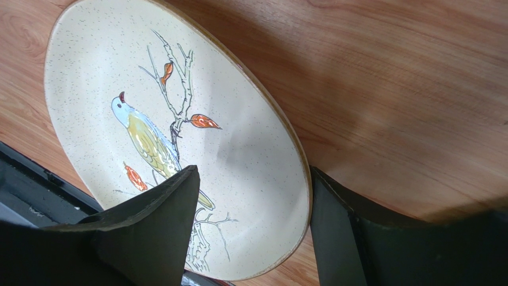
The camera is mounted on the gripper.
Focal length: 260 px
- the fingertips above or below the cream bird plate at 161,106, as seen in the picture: below
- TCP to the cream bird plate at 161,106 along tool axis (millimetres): 39
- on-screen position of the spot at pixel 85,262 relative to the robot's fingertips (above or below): below
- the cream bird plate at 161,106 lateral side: left
